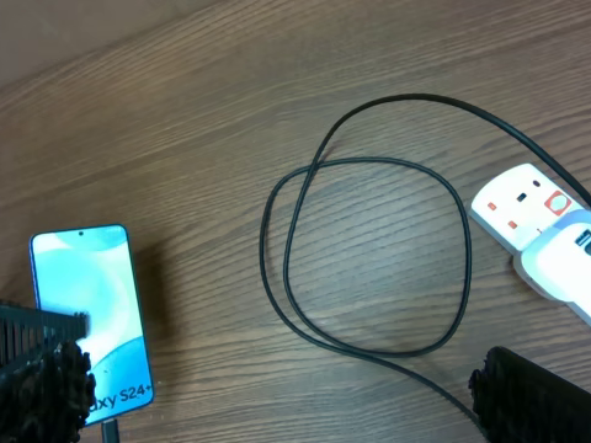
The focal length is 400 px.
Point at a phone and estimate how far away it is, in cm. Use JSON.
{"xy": [81, 260], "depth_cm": 32.7}
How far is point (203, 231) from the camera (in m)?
0.425
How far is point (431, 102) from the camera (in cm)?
39.5
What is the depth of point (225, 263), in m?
0.414
